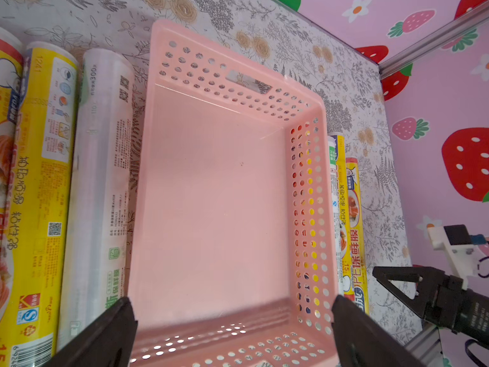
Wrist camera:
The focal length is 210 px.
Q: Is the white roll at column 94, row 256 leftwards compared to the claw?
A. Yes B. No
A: A. Yes
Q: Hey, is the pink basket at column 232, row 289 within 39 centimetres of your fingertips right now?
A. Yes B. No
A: A. Yes
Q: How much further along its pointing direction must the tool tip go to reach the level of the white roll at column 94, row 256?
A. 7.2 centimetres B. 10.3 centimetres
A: A. 7.2 centimetres
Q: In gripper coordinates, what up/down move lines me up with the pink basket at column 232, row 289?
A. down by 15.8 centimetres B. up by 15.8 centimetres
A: A. down by 15.8 centimetres
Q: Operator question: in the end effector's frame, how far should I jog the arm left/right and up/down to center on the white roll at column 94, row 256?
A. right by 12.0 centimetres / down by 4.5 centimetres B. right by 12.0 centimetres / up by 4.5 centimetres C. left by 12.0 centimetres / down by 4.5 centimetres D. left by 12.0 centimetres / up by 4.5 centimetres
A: C. left by 12.0 centimetres / down by 4.5 centimetres
